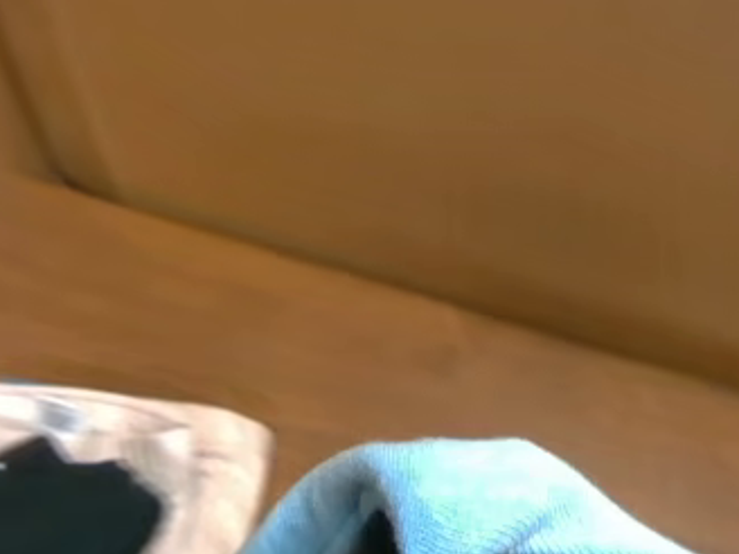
[INFO] the brown cardboard wall near column 604, row 109 ↔ point column 659, row 359 distance: 11.6 in.
[INFO] the brown cardboard wall near column 604, row 109 depth: 19.5 in.
[INFO] depth difference (point column 659, row 359 farther than point column 41, row 431): 5.8 in.
[INFO] estimated 3D distance, point column 562, row 210 to point column 41, row 431: 16.6 in.
[INFO] point column 285, row 32 camera distance: 21.4 in.
[INFO] point column 562, row 210 camera range: 22.9 in.
